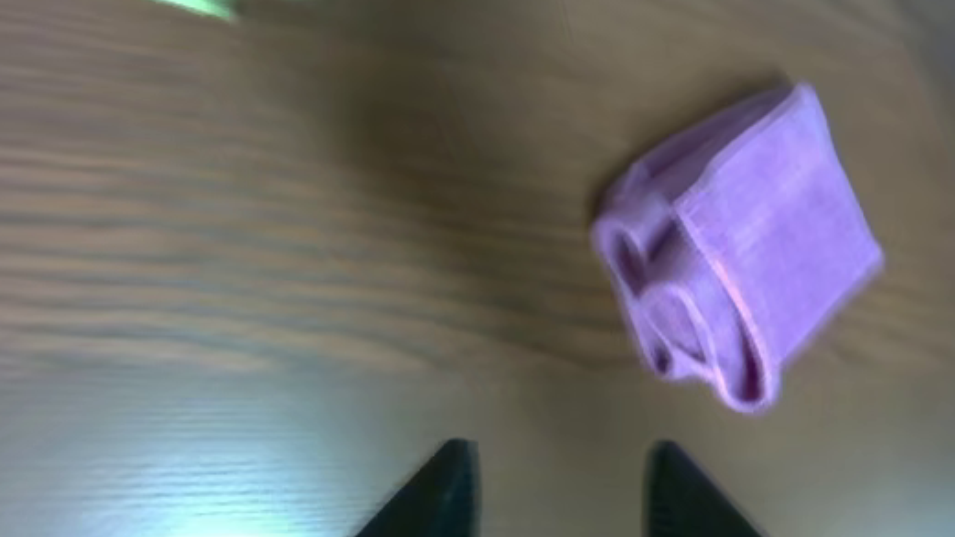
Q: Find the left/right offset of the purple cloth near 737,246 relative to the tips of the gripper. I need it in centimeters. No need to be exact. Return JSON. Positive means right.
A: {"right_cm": 9}
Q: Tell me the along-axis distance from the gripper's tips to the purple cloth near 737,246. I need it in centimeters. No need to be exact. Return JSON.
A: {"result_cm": 18}
